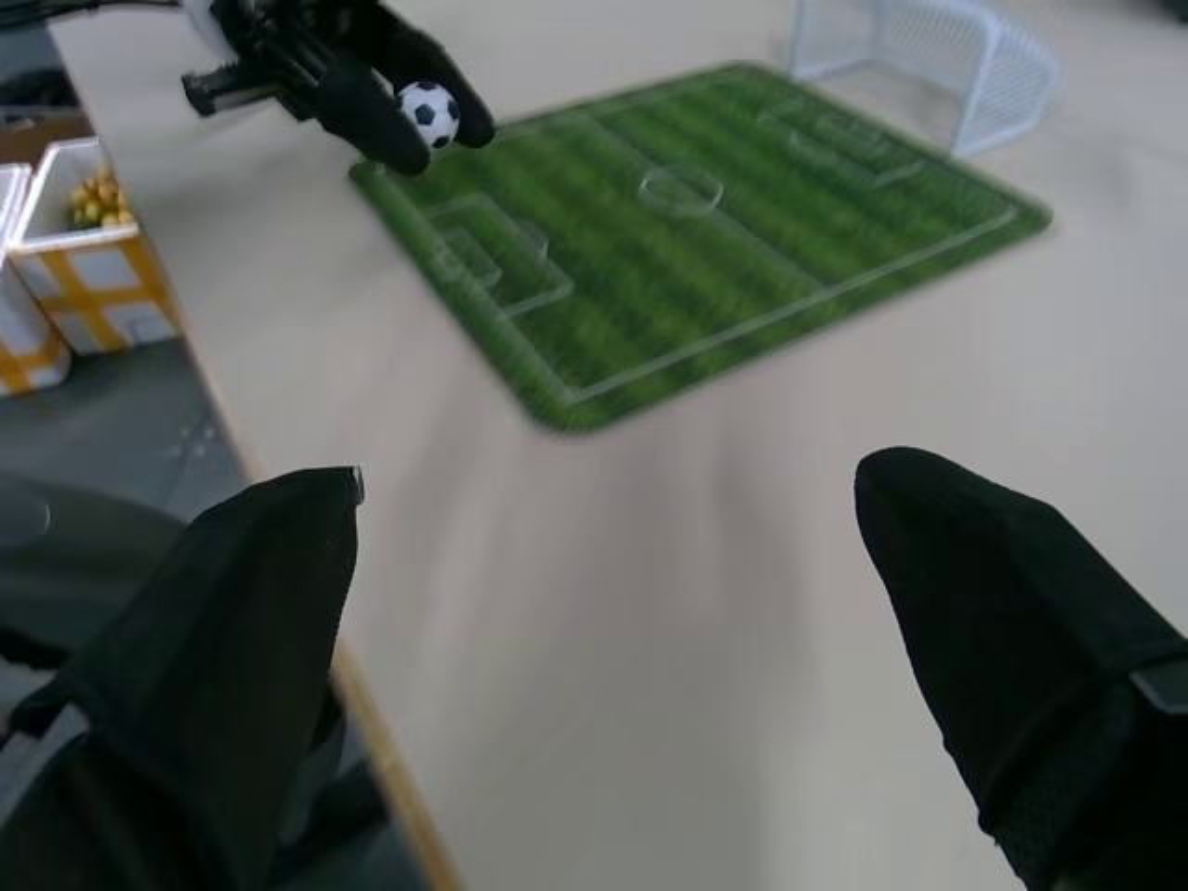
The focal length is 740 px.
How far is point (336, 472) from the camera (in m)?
0.09
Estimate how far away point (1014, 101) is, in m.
0.32
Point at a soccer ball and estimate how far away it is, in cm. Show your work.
Pixel: (427, 103)
Endpoints: (412, 84), (452, 138)
Apparent size = sqrt((452 - 412)^2 + (138 - 84)^2) = 67 px
Real size ≈ 2.2 cm
Distance from the camera = focal length * real size / apparent size = 740 * 2.2 / 67 = 24.3 cm
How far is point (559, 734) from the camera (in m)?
0.15
